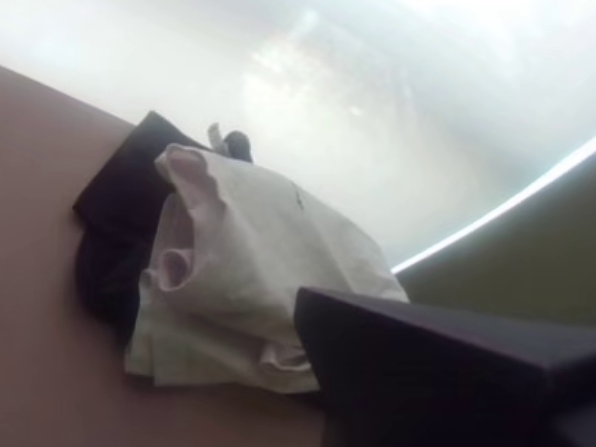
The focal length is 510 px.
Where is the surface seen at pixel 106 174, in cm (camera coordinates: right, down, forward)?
(-19.4, -4.9, 49.0)

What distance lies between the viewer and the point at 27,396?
0.36m

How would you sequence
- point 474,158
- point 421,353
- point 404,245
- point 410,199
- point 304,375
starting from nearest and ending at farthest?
point 421,353, point 304,375, point 474,158, point 410,199, point 404,245

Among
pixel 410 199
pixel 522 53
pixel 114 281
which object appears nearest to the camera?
pixel 114 281

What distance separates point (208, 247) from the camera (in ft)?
1.34

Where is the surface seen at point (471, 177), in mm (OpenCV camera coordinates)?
(286, -66, 790)

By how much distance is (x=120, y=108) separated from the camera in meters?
0.68

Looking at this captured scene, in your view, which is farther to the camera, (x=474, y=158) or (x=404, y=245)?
(x=404, y=245)

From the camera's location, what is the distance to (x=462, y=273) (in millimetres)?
955

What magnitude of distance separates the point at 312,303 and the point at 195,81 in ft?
1.95

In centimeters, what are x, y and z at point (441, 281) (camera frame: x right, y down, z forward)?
(29.7, 11.8, 100.0)

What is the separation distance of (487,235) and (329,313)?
87.0cm

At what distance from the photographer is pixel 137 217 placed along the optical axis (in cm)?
47.7

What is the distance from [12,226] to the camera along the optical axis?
414 millimetres

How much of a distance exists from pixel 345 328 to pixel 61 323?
0.39 metres

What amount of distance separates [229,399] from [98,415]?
132mm

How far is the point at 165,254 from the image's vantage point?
1.353 feet

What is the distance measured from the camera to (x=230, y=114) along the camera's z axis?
70.0cm

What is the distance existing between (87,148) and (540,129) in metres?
0.62

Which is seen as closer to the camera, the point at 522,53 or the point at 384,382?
the point at 384,382

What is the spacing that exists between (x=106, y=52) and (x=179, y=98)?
0.394 feet

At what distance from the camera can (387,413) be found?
0.266ft

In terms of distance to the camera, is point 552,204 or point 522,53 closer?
point 522,53
